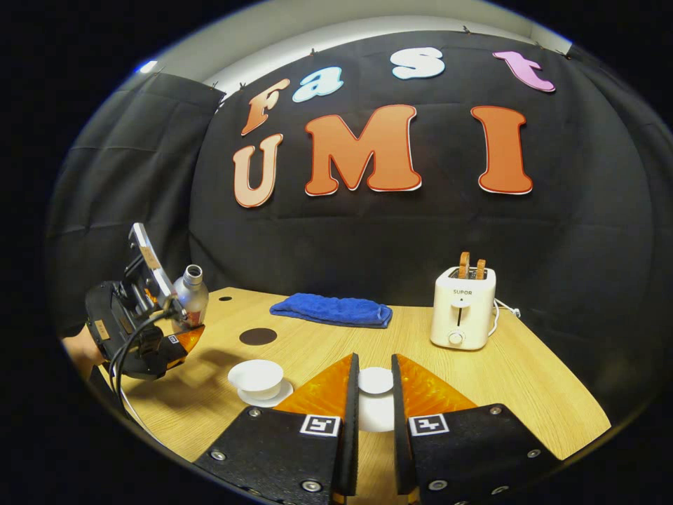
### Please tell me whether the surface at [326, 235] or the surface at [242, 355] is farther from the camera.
surface at [326, 235]

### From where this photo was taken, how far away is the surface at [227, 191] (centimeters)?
88.7

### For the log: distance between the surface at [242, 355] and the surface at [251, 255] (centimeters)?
53.1

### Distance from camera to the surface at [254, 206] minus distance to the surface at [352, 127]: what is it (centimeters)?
24.1

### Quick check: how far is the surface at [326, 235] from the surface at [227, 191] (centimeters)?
56.5

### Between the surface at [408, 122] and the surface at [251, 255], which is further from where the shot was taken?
surface at [251, 255]

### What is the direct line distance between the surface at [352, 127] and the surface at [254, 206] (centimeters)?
48.7

